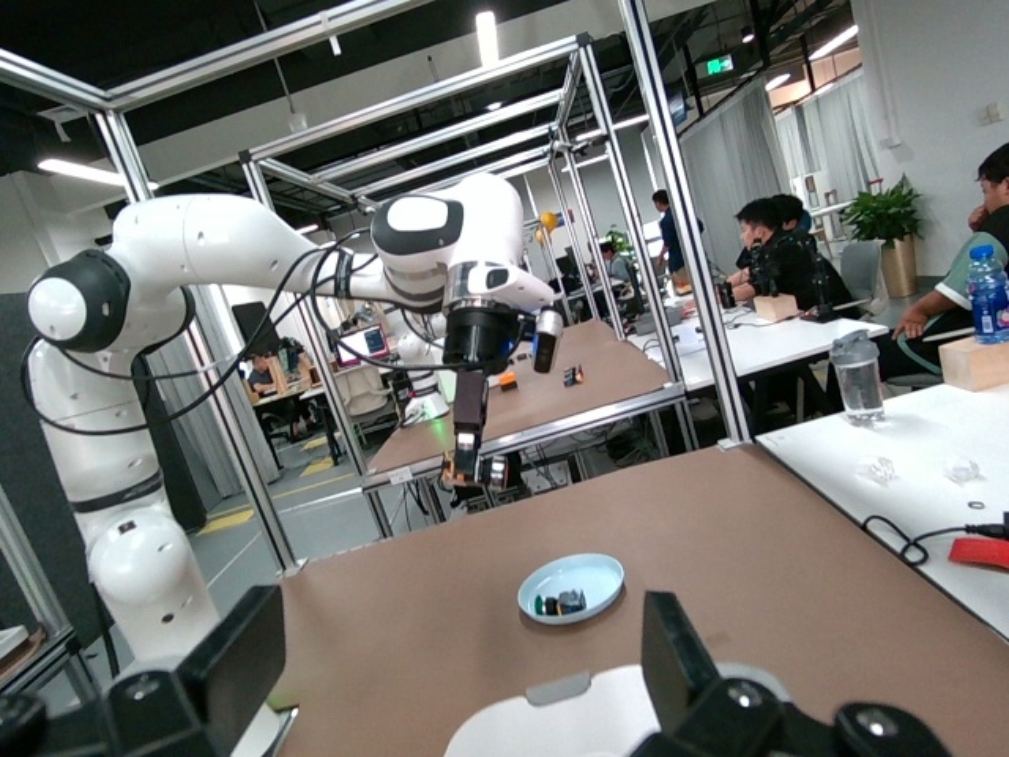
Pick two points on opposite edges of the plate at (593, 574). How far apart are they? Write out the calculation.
Real span ~ 18.4 cm
Edge pixels: (519, 606), (622, 572)
Apparent span = sqrt((622 - 519)**2 + (606 - 572)**2) = 108 px
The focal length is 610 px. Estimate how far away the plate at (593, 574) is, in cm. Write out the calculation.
Depth = focal length * real span / apparent span = 610 * 18.4 / 108 = 103.9 cm
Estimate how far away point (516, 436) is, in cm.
215.6
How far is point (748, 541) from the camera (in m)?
1.03
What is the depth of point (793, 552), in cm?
96.1
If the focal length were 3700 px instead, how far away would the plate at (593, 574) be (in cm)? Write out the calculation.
Depth = focal length * real span / apparent span = 3700 * 18.4 / 108 = 630.4 cm
